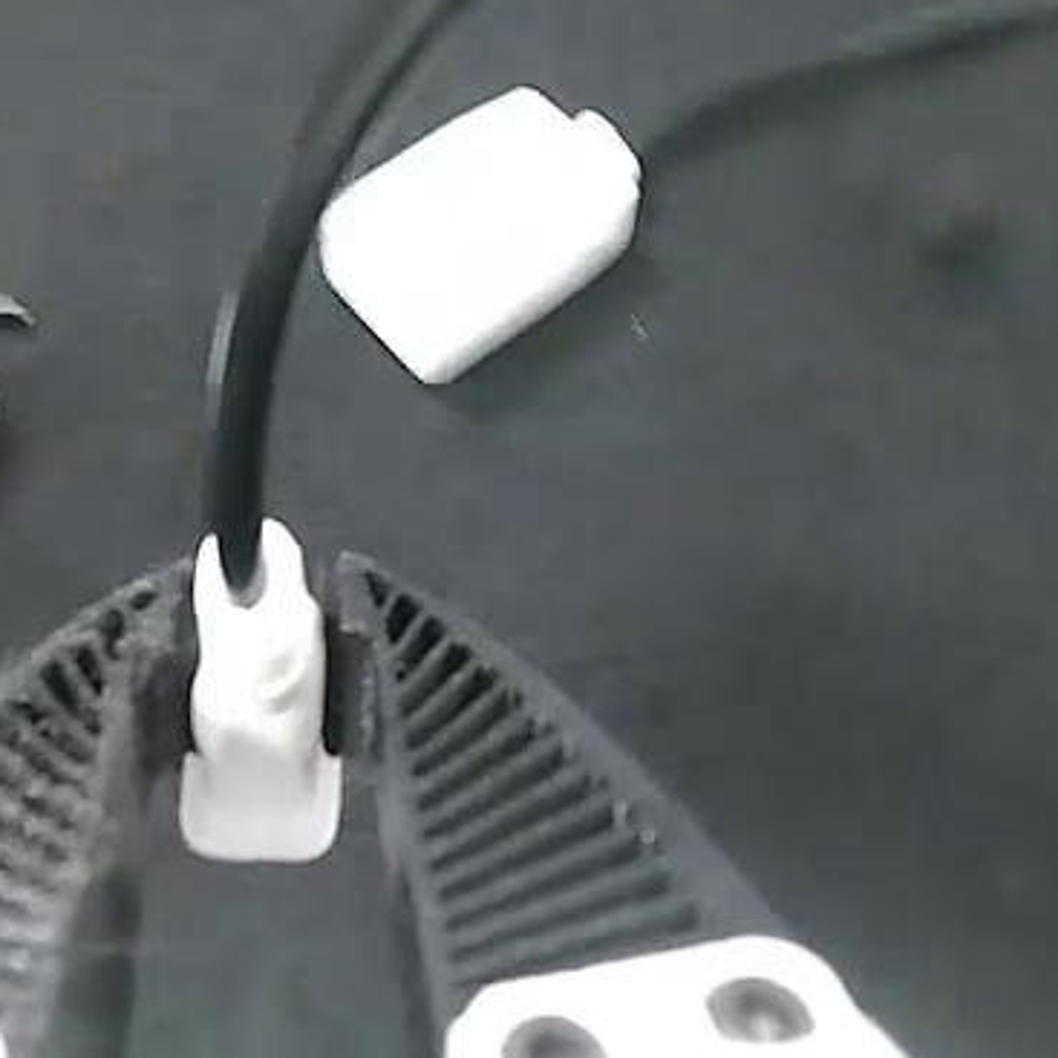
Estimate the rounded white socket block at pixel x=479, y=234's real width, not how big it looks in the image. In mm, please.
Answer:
Roughly 37 millimeters.
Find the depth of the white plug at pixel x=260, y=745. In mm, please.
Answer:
About 121 millimeters.
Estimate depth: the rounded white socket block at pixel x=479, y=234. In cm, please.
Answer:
Estimated at 22.1 centimeters.
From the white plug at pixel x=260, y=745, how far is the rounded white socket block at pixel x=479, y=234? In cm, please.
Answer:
approx 12.1 centimeters
